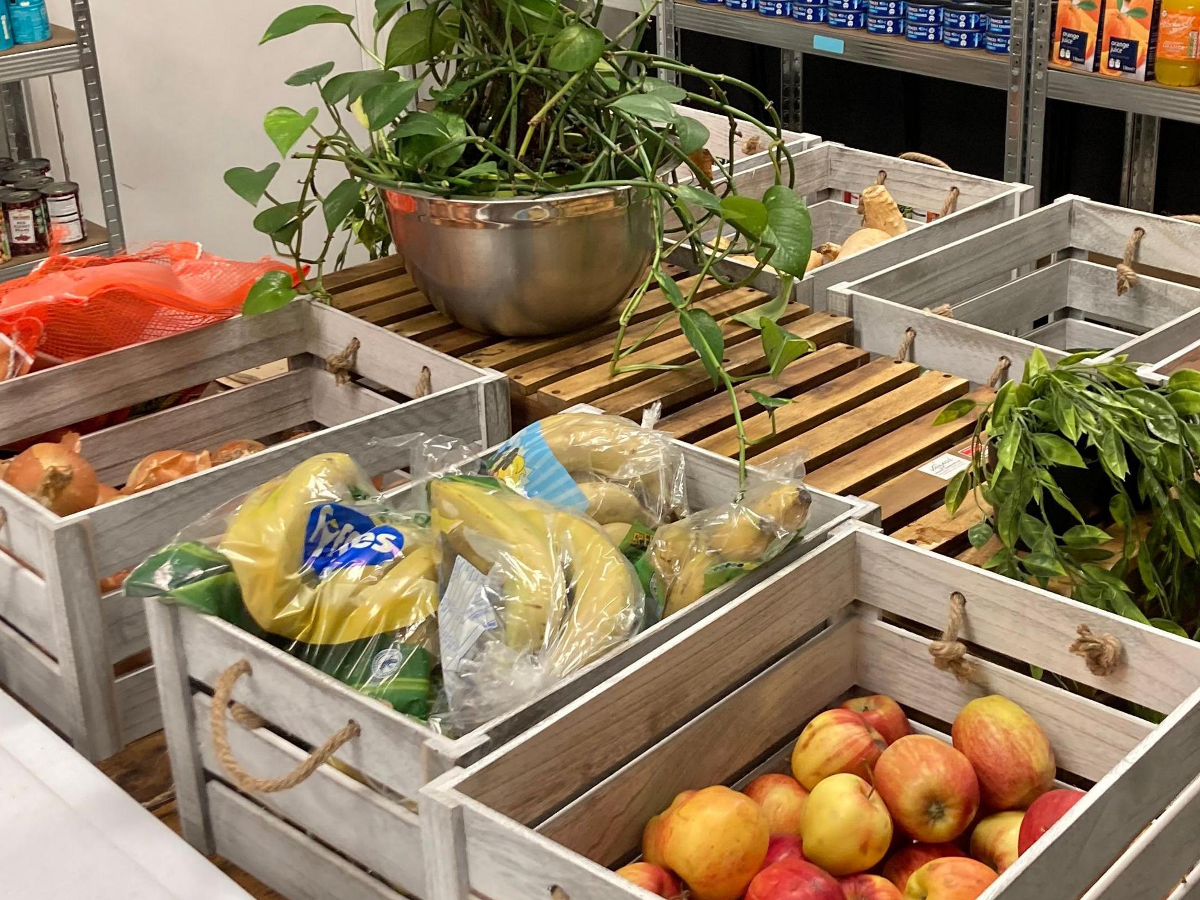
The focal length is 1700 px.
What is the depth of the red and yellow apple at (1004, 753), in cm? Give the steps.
Endpoints: (974, 699), (1027, 808)
Physical size ≈ 8.3 cm
Size in the image = √((1027 - 974)² + (808 - 699)²) = 121 px
Distance = focal length × physical size / size in the image = 1700 × 8.3 / 121 = 116.6 cm
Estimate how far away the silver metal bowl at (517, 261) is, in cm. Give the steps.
Endpoints: (395, 249), (654, 244)
Physical size ≈ 25.6 cm
Size in the image = √((654 - 395)² + (249 - 244)²) = 259 px
Distance = focal length × physical size / size in the image = 1700 × 25.6 / 259 = 168.0 cm
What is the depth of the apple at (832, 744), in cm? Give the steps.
Endpoints: (793, 748), (884, 748)
Physical size ≈ 6.3 cm
Size in the image = 884 - 793 = 91 px
Distance = focal length × physical size / size in the image = 1700 × 6.3 / 91 = 117.7 cm
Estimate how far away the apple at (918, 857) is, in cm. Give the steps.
Endpoints: (884, 877), (953, 843)
Physical size ≈ 5.1 cm
Size in the image = √((953 - 884)² + (877 - 843)²) = 77 px
Distance = focal length × physical size / size in the image = 1700 × 5.1 / 77 = 112.6 cm
